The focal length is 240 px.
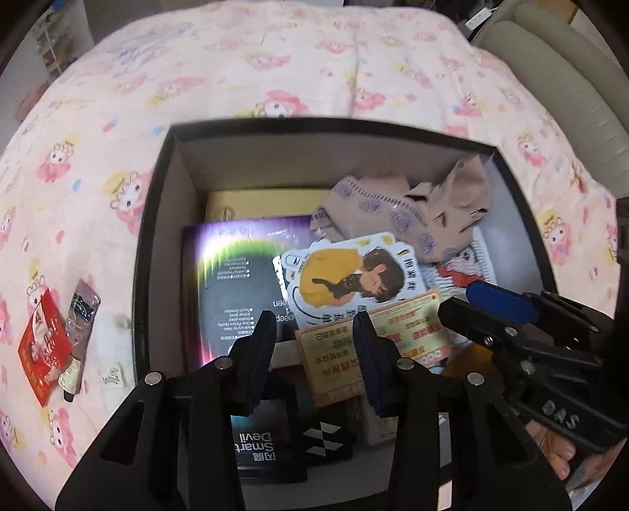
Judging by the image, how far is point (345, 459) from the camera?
0.125 meters

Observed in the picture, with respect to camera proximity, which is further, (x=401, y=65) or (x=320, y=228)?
(x=401, y=65)

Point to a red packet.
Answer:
(43, 346)

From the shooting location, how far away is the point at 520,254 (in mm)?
170

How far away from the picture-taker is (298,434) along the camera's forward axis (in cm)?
12.7

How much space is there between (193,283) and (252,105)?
246 millimetres

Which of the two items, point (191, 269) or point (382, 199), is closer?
point (191, 269)

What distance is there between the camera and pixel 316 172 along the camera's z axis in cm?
19.6

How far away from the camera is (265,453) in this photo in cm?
11.9

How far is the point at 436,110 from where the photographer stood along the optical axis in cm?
32.4

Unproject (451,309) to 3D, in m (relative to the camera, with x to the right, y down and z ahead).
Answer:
(0.081, 0.030, 0.121)

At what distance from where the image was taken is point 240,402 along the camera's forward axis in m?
0.064

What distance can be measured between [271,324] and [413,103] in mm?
400

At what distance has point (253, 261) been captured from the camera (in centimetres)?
16.3

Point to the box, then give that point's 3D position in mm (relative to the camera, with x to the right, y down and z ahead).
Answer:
(157, 219), at (-87, -21, 114)

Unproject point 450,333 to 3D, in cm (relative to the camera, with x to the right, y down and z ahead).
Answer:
(10.5, 5.9, 15.7)

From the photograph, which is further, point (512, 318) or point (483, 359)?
point (483, 359)

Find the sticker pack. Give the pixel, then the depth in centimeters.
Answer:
(354, 283), 16.0 centimeters

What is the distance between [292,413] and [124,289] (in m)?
0.186

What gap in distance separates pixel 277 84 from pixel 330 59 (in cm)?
14.6
